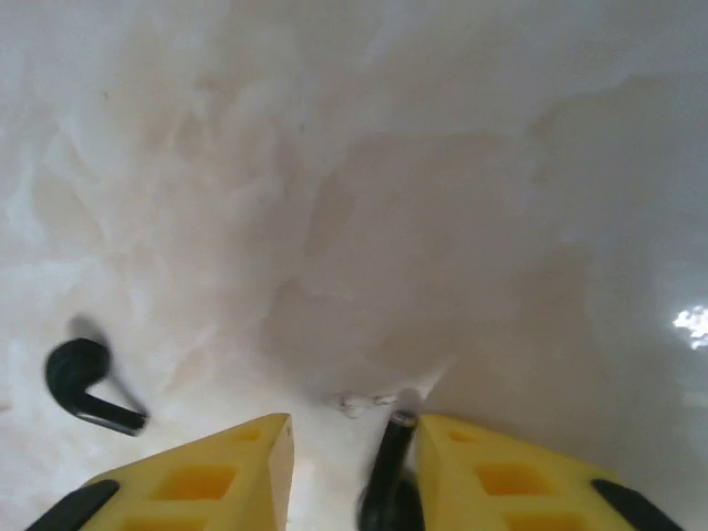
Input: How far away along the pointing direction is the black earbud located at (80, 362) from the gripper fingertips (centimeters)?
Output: approximately 2.7 cm
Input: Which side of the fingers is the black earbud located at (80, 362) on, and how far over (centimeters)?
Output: left by 7.6 cm
